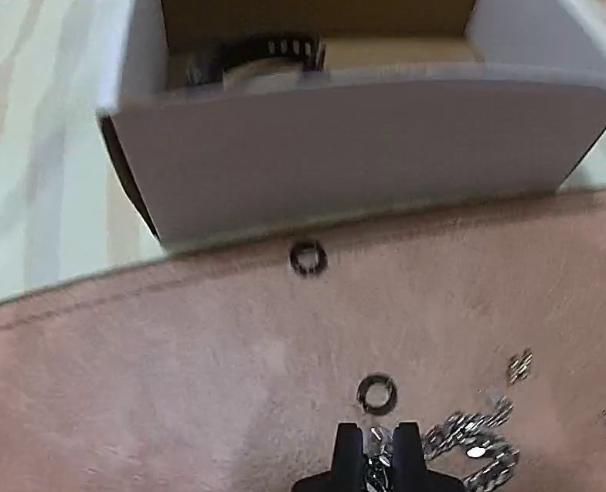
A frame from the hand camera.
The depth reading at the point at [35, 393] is 148 millimeters.
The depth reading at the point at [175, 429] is 144 millimeters.
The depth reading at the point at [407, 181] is 174 millimeters.
